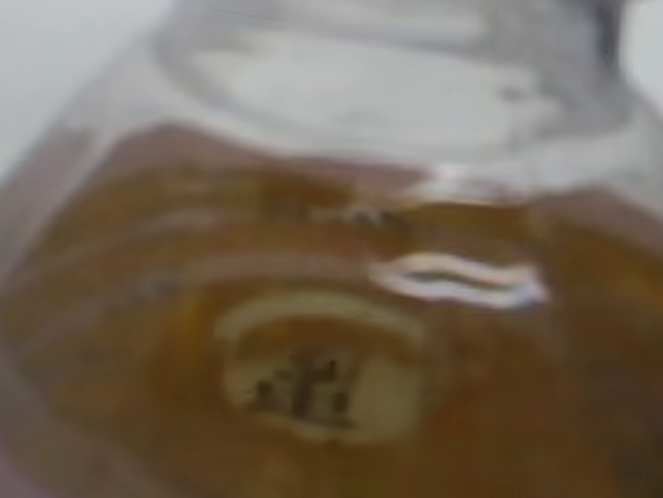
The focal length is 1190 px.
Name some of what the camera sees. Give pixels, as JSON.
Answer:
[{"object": "bottle", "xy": [341, 416]}]

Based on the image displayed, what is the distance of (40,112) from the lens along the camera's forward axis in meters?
0.301

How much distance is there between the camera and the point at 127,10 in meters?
0.354

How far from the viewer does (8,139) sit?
29.0cm

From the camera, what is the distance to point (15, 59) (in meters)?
0.323
